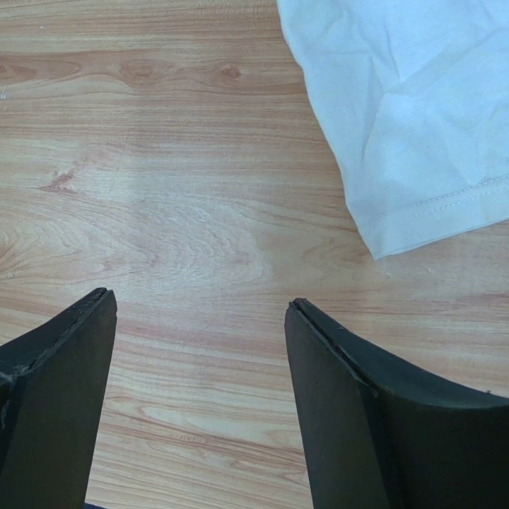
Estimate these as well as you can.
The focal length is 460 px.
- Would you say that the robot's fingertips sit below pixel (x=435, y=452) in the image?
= no
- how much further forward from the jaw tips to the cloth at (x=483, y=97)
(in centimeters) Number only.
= 8.7
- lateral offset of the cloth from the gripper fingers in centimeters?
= 11.8 to the right
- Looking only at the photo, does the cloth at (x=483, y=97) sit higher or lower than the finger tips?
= higher
